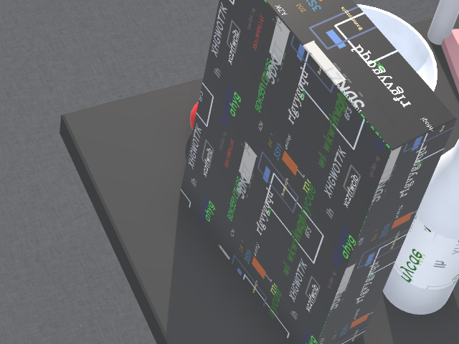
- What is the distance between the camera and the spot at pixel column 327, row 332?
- 117.1 centimetres
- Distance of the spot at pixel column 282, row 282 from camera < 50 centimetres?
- no
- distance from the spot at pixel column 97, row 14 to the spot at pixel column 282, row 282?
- 116.2 centimetres
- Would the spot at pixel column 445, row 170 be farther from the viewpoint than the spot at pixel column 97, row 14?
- no
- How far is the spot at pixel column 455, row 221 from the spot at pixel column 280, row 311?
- 16.4 centimetres
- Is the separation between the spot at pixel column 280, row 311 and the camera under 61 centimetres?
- no
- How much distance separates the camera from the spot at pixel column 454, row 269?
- 119.7 centimetres
